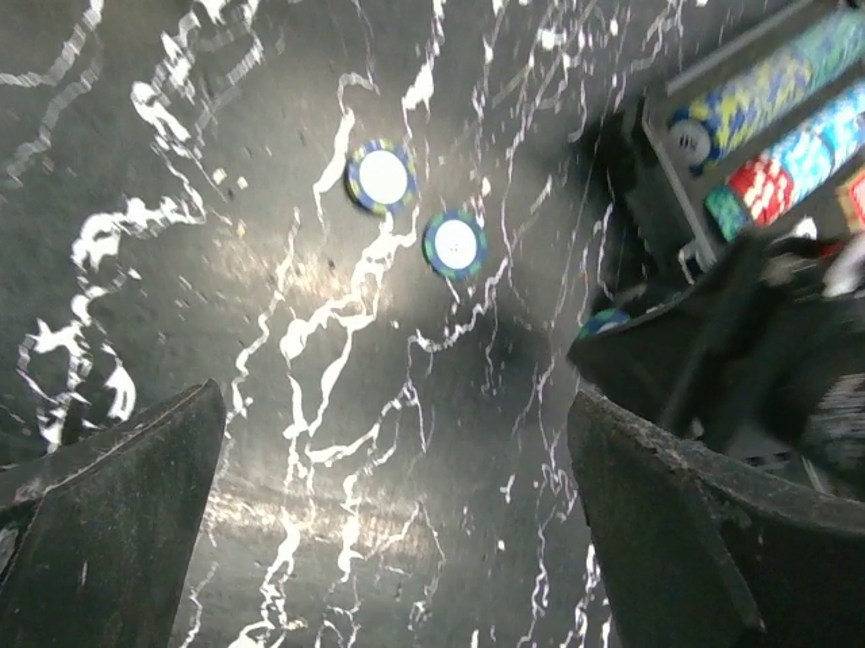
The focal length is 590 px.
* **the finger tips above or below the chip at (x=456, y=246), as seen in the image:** below
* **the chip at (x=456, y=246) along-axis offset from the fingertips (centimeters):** 17.6
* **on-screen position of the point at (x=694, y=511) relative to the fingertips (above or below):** below
